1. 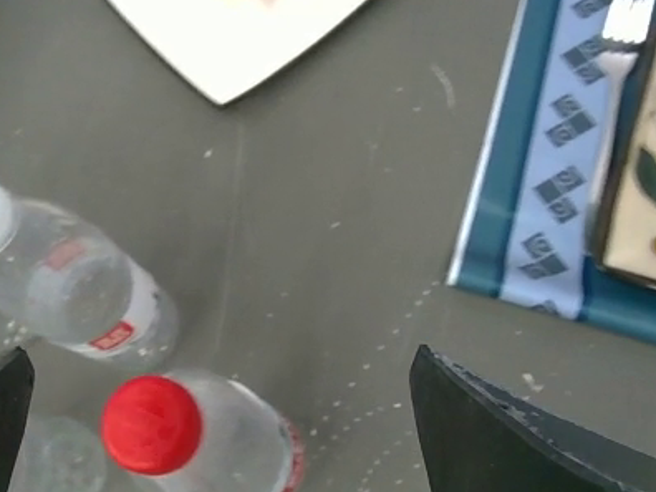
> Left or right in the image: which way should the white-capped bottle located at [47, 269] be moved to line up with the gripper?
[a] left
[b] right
[b] right
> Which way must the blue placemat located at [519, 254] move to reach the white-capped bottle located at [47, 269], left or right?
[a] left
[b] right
[a] left
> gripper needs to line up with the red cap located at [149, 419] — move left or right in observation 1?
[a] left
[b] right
[a] left
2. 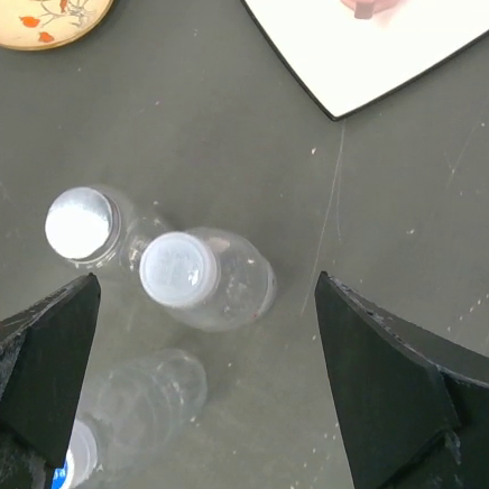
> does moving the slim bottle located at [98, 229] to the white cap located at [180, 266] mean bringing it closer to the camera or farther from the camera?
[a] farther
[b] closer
[b] closer
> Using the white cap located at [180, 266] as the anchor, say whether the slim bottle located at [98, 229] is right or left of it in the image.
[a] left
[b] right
[a] left
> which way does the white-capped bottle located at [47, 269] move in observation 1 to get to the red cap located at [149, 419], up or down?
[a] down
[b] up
[a] down
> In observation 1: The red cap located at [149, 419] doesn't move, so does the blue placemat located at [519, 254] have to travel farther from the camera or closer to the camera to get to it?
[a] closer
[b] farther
[a] closer
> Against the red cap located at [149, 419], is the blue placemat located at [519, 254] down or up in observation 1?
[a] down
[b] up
[b] up
